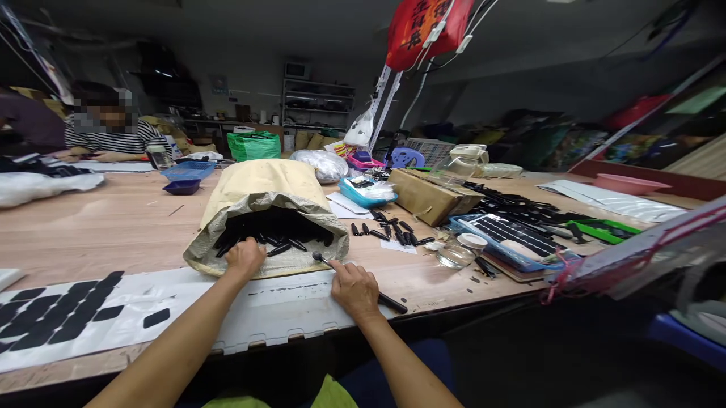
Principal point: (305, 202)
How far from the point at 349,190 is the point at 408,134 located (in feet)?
15.151

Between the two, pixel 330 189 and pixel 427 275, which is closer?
pixel 427 275

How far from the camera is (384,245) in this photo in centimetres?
57.9

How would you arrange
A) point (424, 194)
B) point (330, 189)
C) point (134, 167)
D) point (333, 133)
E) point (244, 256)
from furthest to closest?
1. point (333, 133)
2. point (134, 167)
3. point (330, 189)
4. point (424, 194)
5. point (244, 256)

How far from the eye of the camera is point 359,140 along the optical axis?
123.7cm

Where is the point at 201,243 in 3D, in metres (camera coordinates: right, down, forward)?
(-0.254, 0.132, 0.431)

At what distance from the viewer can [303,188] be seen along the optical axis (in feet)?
1.940

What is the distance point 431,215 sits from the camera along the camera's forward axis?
68.4 centimetres

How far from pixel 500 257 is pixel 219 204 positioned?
33.70 inches

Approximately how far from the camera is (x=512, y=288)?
1.489 feet

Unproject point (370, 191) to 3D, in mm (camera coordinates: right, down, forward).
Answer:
(291, -70, 797)

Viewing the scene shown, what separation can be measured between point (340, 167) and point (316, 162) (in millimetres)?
145

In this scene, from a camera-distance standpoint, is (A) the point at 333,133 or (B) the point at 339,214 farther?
(A) the point at 333,133

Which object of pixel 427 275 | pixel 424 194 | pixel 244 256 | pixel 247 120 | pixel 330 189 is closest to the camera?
pixel 244 256

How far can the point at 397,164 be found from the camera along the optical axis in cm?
175.9

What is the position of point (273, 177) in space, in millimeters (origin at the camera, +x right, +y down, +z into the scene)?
(-110, -112, 596)

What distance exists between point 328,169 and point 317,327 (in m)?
0.835

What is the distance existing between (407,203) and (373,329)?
66.7 cm

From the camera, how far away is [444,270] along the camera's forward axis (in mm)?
494

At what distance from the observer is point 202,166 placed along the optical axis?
1083 mm

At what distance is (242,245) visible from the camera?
1.376 ft

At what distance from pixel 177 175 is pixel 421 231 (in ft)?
3.776
